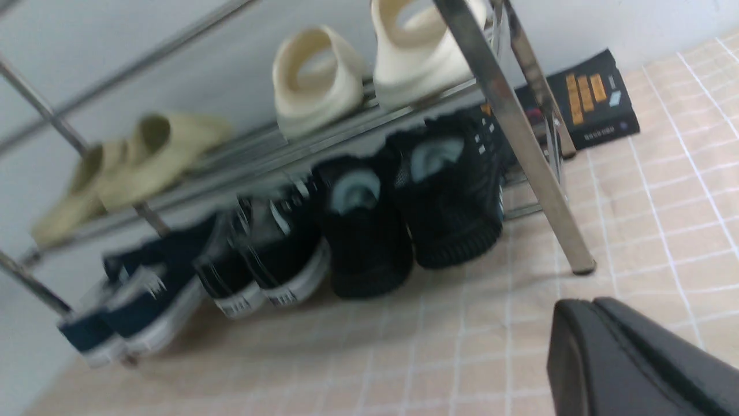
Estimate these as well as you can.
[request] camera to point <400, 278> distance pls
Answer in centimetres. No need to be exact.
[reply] 53 centimetres, roughly.
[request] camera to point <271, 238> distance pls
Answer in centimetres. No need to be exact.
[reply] 57 centimetres, roughly.
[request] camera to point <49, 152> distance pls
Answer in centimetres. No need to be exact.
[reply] 99 centimetres, roughly.
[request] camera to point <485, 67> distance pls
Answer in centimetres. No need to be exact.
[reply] 38 centimetres, roughly.
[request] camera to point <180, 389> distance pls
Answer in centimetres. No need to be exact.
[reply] 71 centimetres, roughly.
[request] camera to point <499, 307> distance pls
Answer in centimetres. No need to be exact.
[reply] 51 centimetres, roughly.
